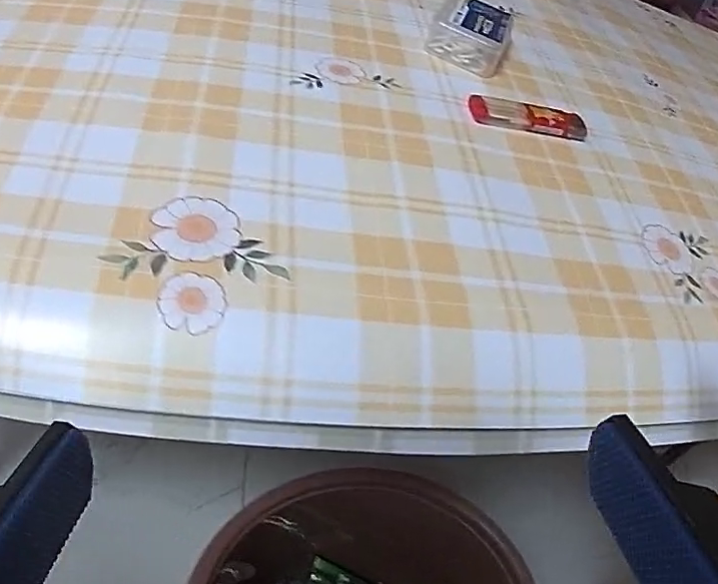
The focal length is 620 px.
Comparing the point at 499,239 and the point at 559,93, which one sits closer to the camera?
the point at 499,239

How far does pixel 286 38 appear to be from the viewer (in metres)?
0.377

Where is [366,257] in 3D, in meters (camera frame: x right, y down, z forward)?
(0.003, -0.015, 0.271)

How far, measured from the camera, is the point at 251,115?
1.034 feet

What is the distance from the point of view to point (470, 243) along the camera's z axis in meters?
0.294

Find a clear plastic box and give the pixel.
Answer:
(473, 32)

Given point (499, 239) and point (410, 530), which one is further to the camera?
point (410, 530)

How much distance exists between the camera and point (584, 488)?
0.792 meters

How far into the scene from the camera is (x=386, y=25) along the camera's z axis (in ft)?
1.394

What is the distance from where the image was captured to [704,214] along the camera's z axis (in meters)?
0.376

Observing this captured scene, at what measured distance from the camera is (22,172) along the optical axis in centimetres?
25.0

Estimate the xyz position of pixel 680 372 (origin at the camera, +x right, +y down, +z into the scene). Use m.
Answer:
(0.164, 0.043, 0.283)

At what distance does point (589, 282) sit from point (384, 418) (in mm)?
135

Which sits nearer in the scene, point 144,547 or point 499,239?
point 499,239

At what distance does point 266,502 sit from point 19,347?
0.254 m

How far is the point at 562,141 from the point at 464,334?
191 millimetres

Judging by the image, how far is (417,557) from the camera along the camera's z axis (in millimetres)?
537

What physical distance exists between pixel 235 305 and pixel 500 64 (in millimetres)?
302
